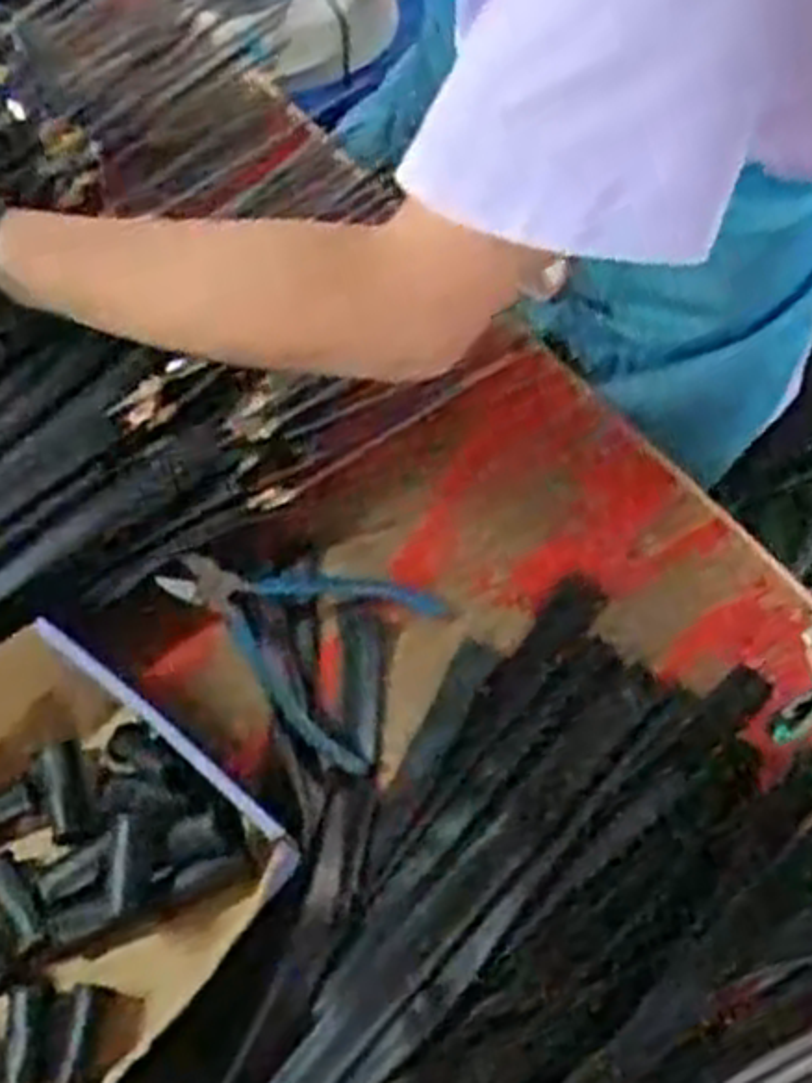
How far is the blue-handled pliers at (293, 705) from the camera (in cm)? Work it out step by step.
Opposite edges: (156, 578), (450, 615)
Physical size across the line of sight ≈ 16.1 cm
Size in pixels = √((450 − 156)² + (615 − 578)²) = 296 px
Focal length ≈ 1380 px
Distance from the camera = focal length × physical size ÷ size in pixels = 1380 × 16.1 ÷ 296 = 75.1 cm
